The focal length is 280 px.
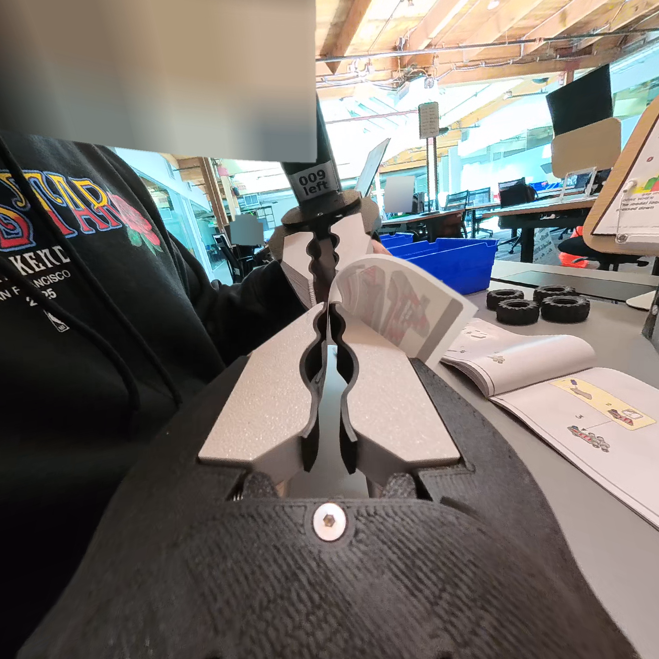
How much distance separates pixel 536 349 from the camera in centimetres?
29.8

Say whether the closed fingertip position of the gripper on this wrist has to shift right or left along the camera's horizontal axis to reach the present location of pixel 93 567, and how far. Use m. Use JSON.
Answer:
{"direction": "left", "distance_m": 0.040}

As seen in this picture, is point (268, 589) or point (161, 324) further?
point (161, 324)

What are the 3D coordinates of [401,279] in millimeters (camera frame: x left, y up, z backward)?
(-28, 19, -106)

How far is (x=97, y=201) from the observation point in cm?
21.2

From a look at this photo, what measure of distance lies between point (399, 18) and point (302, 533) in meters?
6.081

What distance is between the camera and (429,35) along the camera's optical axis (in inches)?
161.32

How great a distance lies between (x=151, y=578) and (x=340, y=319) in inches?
3.61

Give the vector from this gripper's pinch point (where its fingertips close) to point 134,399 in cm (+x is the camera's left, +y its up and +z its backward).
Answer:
(12.4, -5.9, -2.3)

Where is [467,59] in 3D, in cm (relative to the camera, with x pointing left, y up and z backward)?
(-244.3, 478.0, -490.2)

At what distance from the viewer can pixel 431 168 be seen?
4.302m

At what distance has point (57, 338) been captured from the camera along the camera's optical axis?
0.507 feet

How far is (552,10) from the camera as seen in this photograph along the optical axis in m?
4.420

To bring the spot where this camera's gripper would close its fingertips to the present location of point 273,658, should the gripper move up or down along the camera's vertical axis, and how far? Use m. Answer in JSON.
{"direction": "down", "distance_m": 0.058}

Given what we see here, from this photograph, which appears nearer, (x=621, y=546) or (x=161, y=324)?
(x=621, y=546)

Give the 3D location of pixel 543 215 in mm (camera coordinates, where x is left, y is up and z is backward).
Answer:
(-1427, 757, -1840)

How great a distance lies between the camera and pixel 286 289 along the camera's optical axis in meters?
0.327

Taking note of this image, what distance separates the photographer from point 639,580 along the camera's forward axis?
0.138 meters

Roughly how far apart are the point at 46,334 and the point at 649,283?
2.589 ft

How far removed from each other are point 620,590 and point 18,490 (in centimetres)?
27.8

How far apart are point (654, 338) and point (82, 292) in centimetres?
54.1

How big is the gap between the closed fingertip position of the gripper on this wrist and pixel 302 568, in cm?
12.1

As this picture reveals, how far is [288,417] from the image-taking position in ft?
0.241

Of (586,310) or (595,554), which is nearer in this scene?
(595,554)

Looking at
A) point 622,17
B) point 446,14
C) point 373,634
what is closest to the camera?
point 373,634

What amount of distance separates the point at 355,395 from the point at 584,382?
305 mm

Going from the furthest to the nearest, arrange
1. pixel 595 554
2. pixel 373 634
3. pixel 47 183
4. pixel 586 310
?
pixel 586 310 > pixel 47 183 > pixel 595 554 > pixel 373 634
